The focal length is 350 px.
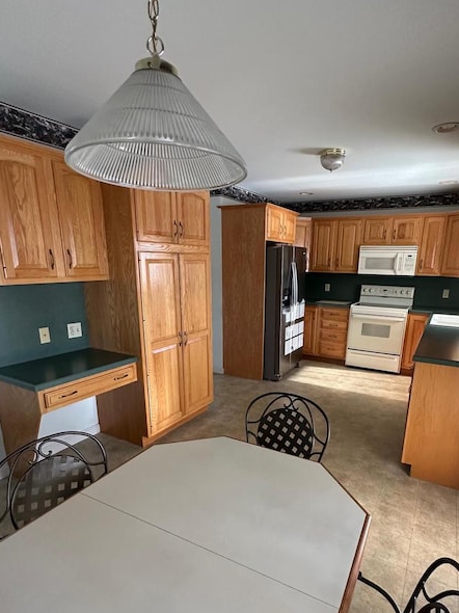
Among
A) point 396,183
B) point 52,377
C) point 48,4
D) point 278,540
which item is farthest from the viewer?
point 396,183

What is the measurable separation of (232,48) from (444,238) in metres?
4.09

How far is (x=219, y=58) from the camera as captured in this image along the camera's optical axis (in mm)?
1834

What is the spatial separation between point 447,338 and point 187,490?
9.24 ft

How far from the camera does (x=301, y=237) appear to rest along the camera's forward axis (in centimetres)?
537

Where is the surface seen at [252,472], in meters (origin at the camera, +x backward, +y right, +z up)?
(-1.41, 0.10, -0.72)

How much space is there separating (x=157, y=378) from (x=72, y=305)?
0.90m

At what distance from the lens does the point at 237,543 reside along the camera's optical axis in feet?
3.34

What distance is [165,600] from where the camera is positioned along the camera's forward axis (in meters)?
0.83

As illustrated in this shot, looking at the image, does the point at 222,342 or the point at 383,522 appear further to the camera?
the point at 222,342

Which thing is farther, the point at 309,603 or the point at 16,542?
the point at 16,542

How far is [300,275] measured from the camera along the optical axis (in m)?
4.93

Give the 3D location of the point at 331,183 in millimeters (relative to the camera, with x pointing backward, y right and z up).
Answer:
(-4318, 1232, 1403)

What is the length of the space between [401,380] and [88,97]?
4.47m

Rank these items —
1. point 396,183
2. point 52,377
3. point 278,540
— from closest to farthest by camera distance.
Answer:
point 278,540 < point 52,377 < point 396,183

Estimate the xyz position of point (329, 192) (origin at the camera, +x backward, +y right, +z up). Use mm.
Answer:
(-4981, 1397, 1498)

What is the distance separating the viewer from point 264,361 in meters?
4.59

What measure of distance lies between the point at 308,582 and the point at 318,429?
7.94 ft

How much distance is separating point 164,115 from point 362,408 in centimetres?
359

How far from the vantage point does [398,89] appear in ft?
6.56

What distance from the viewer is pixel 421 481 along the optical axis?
2.36 meters

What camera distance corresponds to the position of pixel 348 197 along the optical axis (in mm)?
5370
